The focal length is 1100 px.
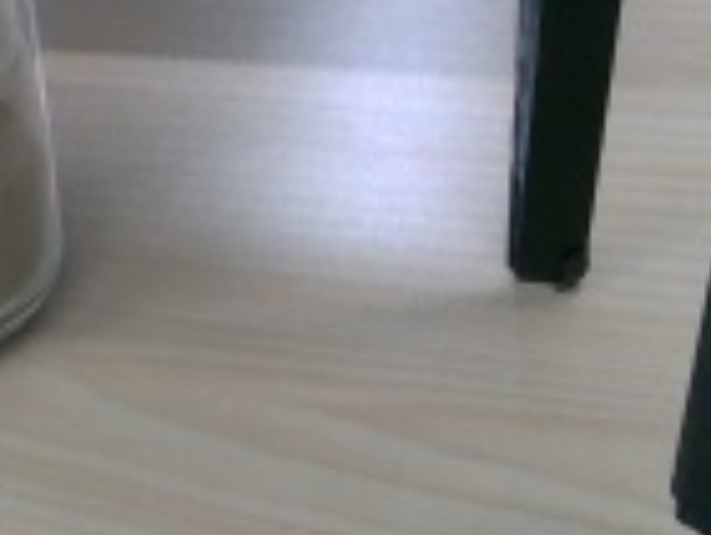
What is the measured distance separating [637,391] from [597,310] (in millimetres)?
23

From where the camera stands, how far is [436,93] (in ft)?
0.967

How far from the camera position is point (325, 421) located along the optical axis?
189 millimetres

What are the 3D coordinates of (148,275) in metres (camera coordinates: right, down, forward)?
(-0.042, 0.002, 0.220)

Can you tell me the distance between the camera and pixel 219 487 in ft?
0.571

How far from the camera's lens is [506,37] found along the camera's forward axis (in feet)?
1.074

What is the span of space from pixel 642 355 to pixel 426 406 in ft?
0.138

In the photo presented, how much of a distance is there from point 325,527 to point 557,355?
6.0cm

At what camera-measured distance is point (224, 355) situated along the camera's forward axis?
20.1cm

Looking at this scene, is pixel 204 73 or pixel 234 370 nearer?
pixel 234 370

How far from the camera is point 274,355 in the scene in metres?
0.202

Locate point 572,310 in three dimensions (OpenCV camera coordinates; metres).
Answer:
(0.039, 0.008, 0.220)

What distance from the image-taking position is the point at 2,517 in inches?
6.47

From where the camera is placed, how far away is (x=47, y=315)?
0.207 metres

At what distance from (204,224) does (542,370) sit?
0.077 meters

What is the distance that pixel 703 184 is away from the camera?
26.3cm

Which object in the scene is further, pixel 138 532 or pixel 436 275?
pixel 436 275

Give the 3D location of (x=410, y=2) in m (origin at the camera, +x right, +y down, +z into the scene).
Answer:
(0.016, -0.082, 0.348)
